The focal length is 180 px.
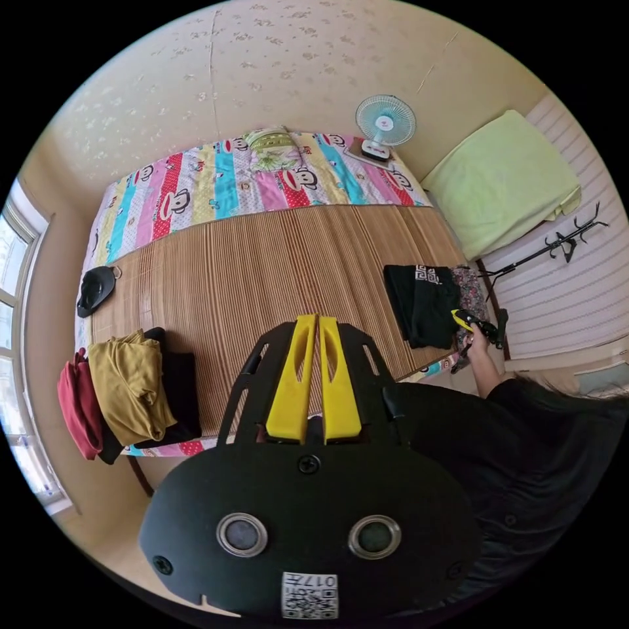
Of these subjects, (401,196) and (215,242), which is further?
(401,196)

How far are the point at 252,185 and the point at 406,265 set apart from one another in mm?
967

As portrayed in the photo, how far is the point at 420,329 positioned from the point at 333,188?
945mm

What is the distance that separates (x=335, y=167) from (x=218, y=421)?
1.586 meters

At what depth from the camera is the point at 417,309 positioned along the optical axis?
2.661 feet

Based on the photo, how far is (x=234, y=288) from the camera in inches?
28.25

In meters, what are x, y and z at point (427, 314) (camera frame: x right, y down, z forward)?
(0.539, -0.030, 0.815)

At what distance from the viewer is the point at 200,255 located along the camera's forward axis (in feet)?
2.334

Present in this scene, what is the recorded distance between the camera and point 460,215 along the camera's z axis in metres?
1.611

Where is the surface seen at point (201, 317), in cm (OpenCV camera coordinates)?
(-47.9, -1.4, 66.6)

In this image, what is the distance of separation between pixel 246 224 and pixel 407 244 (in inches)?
34.73

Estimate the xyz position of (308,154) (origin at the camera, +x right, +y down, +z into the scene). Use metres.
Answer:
(-0.071, -1.172, 0.987)

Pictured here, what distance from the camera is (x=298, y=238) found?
821 millimetres

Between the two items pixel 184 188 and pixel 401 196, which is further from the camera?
pixel 401 196

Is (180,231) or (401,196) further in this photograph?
(401,196)

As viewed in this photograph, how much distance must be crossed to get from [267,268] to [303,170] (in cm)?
76.8

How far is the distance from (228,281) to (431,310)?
0.959 metres

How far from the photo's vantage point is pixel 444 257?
3.210 feet

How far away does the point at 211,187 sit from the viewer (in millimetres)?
796

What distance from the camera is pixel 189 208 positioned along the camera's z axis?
74.1cm

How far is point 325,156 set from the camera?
1.011m
